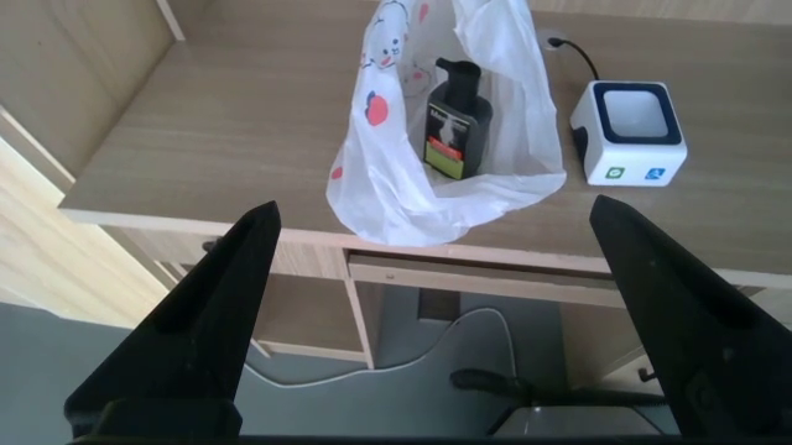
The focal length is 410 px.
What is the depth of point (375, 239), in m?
0.394
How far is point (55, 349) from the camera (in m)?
1.122
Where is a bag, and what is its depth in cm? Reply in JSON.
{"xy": [396, 186], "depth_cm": 36.6}
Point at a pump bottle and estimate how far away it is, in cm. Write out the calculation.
Location: (452, 118)
Opposite edges: (426, 113), (489, 126)
Size in pixels = √((489 − 426)² + (126 − 113)²) = 64 px
True size ≈ 6.7 cm
Distance from the camera = focal length × true size / size in pixels = 410 × 6.7 / 64 = 42.9 cm
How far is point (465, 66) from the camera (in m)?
0.391
